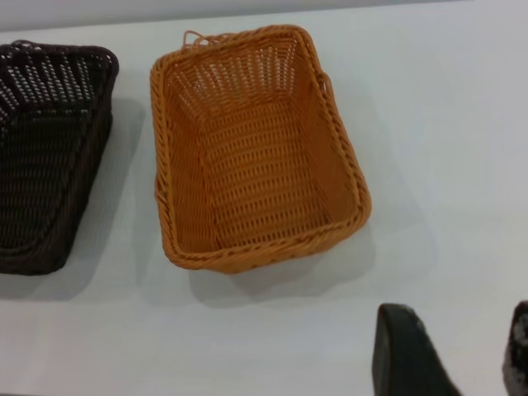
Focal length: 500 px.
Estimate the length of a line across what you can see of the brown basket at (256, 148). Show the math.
True size ~ 18.8 cm
Opposite edges: (157, 160), (346, 133)
Apparent size = sqrt((346 - 157)**2 + (160 - 133)**2) = 191 px
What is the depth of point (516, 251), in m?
0.493
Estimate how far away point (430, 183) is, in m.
0.546
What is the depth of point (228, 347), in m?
0.483
